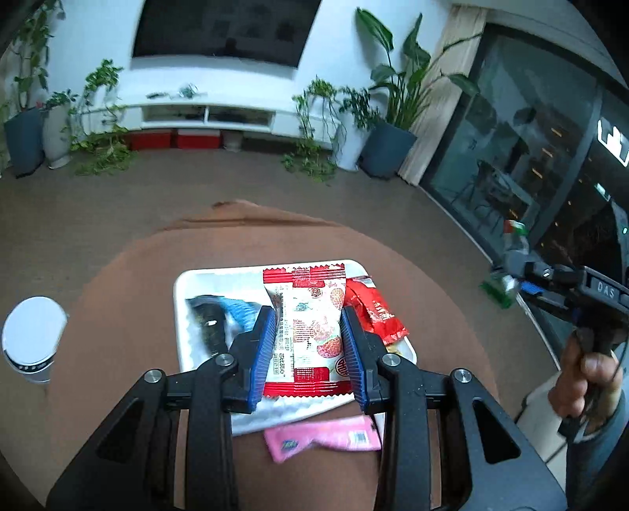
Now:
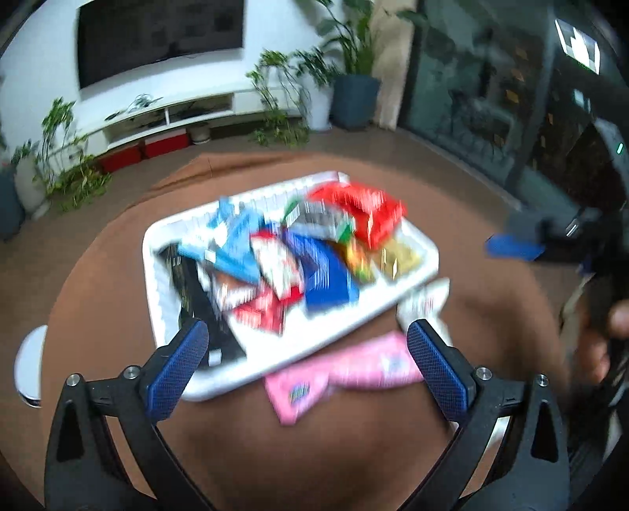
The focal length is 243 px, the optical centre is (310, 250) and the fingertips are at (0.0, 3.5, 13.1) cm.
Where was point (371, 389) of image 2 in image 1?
[340, 450]
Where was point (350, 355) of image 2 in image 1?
[330, 426]
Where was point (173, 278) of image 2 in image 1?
[204, 335]
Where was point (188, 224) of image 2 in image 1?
[220, 279]
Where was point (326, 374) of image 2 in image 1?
[310, 435]
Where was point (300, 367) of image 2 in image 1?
[293, 427]
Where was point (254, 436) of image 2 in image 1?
[250, 467]
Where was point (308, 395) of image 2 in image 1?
[295, 447]
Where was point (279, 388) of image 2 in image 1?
[275, 439]
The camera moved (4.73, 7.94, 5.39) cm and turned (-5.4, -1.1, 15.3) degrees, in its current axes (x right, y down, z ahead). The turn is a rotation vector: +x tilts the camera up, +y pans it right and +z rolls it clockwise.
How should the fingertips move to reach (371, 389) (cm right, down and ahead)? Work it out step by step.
Match in image 1: (340, 450)
Lens distortion: too large to triangulate
Depth by eye ≈ 19.3 cm
Right of the camera ≈ 5.7 cm
Down from the camera ≈ 12.9 cm
Offset = (right, down, depth) − fingertips = (5.7, 12.9, 19.3) − (0.0, 3.5, 13.1) = (5.7, 9.4, 6.2) cm
Is that point where the fingertips would close? no
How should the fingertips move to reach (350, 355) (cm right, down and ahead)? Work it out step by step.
Match in image 1: (330, 426)
Lens distortion: too large to triangulate
Depth by eye ≈ 19.1 cm
Right of the camera ≈ 3.4 cm
Down from the camera ≈ 9.0 cm
Offset = (right, down, depth) − fingertips = (3.4, 9.0, 19.1) − (0.0, 3.5, 13.1) = (3.4, 5.5, 6.0) cm
Is that point where the fingertips would close? no
